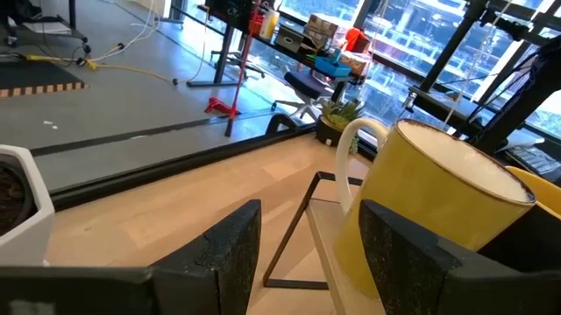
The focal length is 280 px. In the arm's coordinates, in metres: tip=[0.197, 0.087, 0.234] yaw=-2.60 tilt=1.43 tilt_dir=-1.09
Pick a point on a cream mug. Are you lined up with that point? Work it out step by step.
Cream mug: at (430, 201)
Where the gripper would land if it went straight down: below the picture
Error right in the picture ≈ 0.076 m
Error up in the picture ≈ 0.039 m
Picture right, in the arm's axes = (cos(yaw), sin(yaw)) = (cos(-2.60), sin(-2.60)) = (-0.857, -0.516)
Picture up, in the arm's axes = (-sin(yaw), cos(yaw)) = (0.516, -0.857)
Move = error right · picture right + error up · picture up = 0.076 · (-0.857, -0.516) + 0.039 · (0.516, -0.857) = (-0.045, -0.073) m
Goal = tip + move = (0.197, 0.087) + (-0.045, -0.073) = (0.152, 0.014) m
Length of the move = √((-0.045)² + (-0.073)²) = 0.086 m
Lined up (within 0.02 m)? 0.086 ≥ 0.02, so no
